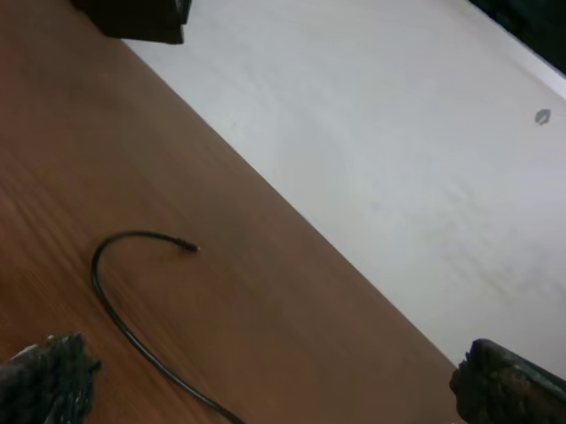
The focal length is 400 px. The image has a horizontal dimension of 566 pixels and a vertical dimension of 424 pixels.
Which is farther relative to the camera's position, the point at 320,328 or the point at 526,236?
the point at 526,236

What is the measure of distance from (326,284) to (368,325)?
0.259ft

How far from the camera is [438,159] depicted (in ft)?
1.871

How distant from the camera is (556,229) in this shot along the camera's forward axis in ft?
1.743

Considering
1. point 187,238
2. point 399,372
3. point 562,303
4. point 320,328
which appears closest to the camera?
point 187,238

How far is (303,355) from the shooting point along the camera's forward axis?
0.397 m

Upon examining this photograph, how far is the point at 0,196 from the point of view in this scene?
303mm

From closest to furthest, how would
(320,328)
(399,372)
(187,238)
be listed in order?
(187,238) < (320,328) < (399,372)

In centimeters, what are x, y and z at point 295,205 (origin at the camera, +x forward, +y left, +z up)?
(66.7, -2.2, 1.1)

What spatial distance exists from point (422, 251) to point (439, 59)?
27.8 centimetres

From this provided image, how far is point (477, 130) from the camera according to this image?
54.4 centimetres

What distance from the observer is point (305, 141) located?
641 millimetres

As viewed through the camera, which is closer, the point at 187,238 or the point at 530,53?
the point at 187,238

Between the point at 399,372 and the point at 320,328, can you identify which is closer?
the point at 320,328

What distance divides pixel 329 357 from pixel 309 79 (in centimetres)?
41.3

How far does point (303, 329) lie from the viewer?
16.89 inches

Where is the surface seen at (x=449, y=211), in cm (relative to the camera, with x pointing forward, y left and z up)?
(57.8, -24.3, 0.1)

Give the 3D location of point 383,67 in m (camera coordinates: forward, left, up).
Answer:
(0.575, -0.147, 0.210)

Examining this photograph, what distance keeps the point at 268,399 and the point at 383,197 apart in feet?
1.226

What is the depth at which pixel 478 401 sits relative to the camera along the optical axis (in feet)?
0.290

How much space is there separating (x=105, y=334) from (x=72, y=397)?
20.6cm

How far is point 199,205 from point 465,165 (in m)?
0.371

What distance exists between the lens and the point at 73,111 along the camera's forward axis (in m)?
0.457
